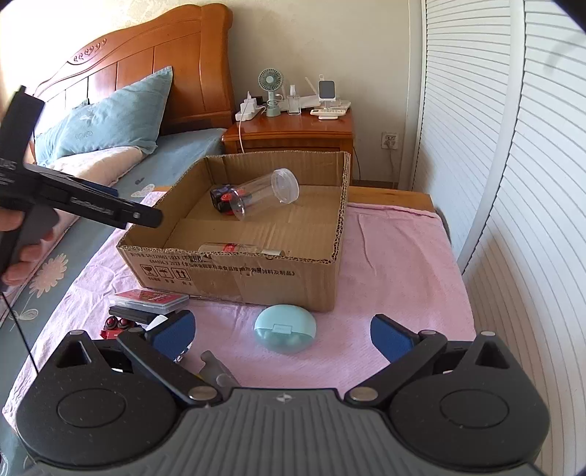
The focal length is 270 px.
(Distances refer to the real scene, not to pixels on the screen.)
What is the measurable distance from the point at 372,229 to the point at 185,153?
0.771 meters

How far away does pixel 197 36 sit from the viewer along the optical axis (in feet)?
2.802

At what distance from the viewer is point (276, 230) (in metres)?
0.357

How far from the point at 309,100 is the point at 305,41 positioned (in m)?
0.297

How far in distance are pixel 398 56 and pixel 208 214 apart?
1117 millimetres

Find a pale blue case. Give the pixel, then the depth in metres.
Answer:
(285,328), 0.248 metres

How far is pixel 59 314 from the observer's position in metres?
0.309

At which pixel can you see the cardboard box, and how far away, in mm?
(234, 276), 263 mm

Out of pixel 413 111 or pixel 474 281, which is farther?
pixel 413 111

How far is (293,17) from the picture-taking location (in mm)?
853

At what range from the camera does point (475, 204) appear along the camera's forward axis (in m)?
0.589

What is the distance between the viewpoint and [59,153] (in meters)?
0.937

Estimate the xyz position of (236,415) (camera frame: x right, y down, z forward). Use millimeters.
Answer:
(-10, 34, 50)

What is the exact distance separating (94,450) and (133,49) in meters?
1.522

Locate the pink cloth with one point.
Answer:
[388,264]

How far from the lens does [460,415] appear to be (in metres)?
0.043

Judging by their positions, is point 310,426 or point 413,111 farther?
point 413,111

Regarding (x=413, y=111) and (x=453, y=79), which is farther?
(x=413, y=111)

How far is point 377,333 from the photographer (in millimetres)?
121

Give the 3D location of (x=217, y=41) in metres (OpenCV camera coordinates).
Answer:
(-0.274, -0.864, 0.854)
